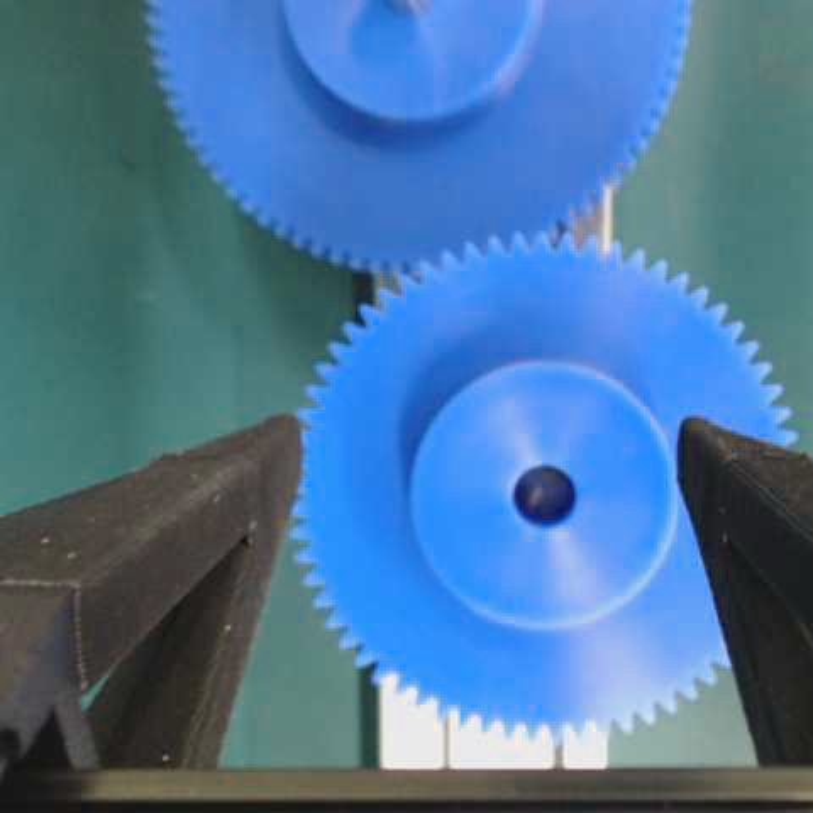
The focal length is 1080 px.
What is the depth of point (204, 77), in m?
0.235
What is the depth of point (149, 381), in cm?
29.8
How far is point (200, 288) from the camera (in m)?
0.297
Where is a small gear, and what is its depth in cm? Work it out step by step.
Pixel: (544, 490)
Edge pixels: (463, 715), (599, 251)
Apparent size = √((599 − 463)² + (715 − 251)²) = 484 px
Actual size ≈ 9.7 cm
Depth = focal length × actual size ÷ apparent size = 1080 × 9.7 ÷ 484 = 21.6 cm
